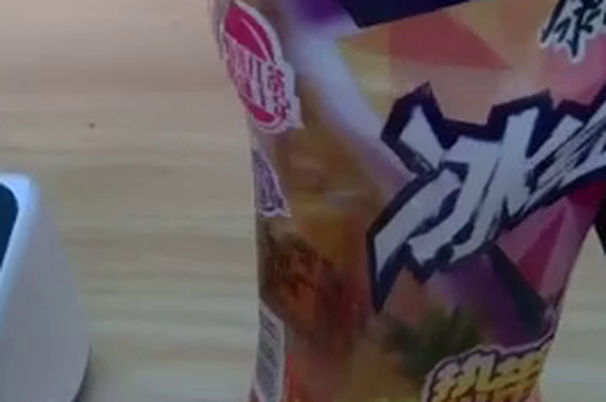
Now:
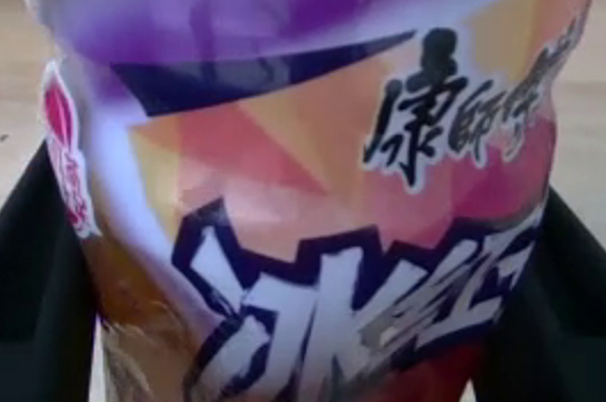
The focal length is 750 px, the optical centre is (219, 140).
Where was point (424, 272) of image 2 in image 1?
on the gripper
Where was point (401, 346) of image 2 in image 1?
on the gripper
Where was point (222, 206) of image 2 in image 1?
moved
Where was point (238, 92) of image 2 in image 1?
moved
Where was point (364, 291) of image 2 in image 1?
on the gripper
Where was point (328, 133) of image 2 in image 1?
moved
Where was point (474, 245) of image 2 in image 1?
on the gripper
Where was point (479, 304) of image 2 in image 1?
on the gripper
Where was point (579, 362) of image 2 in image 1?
on the gripper
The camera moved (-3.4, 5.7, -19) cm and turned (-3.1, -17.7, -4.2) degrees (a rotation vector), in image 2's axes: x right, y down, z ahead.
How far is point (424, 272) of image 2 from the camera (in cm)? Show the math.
Match in image 1: it moves with the camera, so can't triangulate
Depth ≈ 7.7 cm
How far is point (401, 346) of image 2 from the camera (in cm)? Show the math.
Match in image 1: it moves with the camera, so can't triangulate
Depth ≈ 8.2 cm
